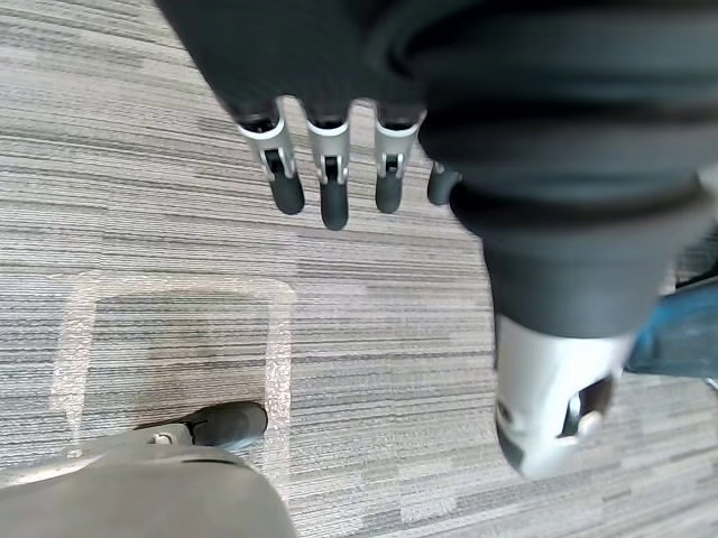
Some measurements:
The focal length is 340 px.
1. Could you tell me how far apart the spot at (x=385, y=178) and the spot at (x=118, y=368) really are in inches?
Roughly 20.4 inches.
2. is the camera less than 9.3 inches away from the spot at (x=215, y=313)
No.
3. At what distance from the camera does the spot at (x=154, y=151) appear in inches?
Roughly 21.6 inches.
